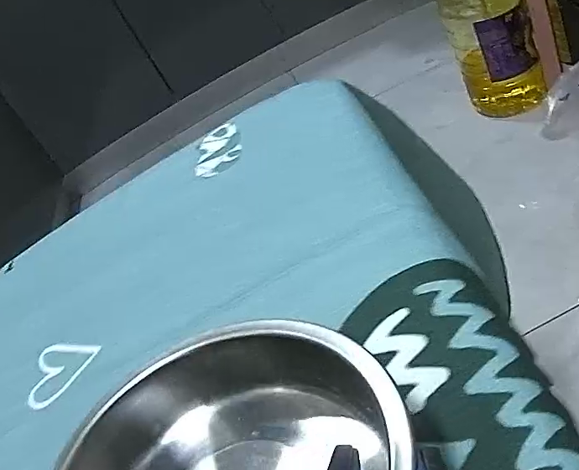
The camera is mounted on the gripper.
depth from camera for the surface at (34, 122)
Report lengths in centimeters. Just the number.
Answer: 159.0
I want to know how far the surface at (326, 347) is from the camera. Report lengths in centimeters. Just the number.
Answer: 16.5
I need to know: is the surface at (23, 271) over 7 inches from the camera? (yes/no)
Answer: Yes
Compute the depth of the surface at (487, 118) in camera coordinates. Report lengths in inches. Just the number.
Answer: 45.2
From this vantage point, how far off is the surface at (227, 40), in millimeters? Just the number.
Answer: 1578
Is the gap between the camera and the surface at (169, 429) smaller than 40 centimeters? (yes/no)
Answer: Yes
